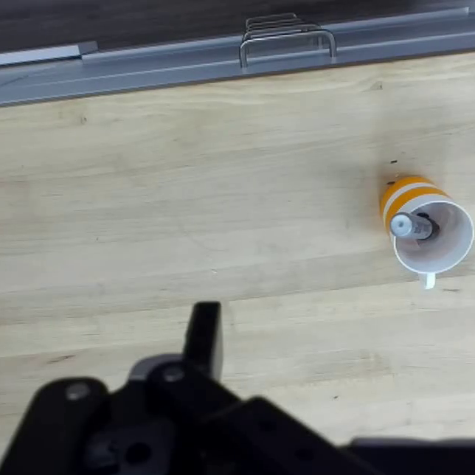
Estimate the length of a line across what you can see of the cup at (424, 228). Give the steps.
Actual span: about 10.1 cm
Edge pixels: (384, 191), (460, 262)
Apparent span = sqrt((460 - 384)^2 + (262 - 191)^2) = 104 px
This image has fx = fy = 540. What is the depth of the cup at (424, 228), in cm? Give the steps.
Depth = focal length * actual span / apparent span = 540 * 10.1 / 104 = 52.4 cm
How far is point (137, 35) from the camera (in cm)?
133.9
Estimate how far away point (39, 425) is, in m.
0.097
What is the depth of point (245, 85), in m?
0.505
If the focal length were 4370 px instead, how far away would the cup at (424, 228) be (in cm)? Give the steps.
Depth = focal length * actual span / apparent span = 4370 * 10.1 / 104 = 424.4 cm
